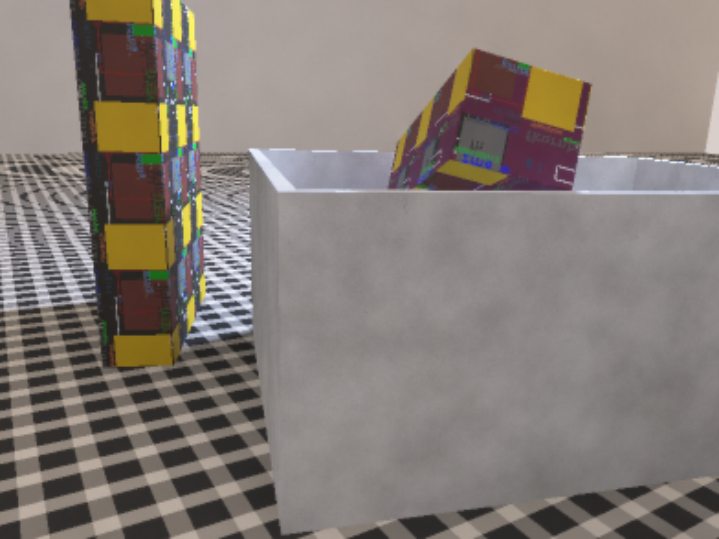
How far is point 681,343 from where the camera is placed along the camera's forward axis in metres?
0.327

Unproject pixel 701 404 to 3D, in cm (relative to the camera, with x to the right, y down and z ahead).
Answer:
(19.7, 7.8, 34.1)

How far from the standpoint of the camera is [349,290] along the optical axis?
27.9 cm

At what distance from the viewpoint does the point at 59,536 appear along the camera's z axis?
30.1 cm

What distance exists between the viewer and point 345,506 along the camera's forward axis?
0.307 meters

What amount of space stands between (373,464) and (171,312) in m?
0.252

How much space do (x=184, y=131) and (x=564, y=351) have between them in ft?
1.311

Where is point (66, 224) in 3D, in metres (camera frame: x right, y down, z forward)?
(-0.505, -0.077, 1.083)

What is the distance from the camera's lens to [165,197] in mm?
474

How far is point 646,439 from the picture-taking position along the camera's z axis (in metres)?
0.339

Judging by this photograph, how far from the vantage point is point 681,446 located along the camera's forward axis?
34.6 cm

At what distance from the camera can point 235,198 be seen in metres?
1.455

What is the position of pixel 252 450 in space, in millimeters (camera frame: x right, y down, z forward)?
(-66, 112, 379)

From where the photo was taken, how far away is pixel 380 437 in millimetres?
301
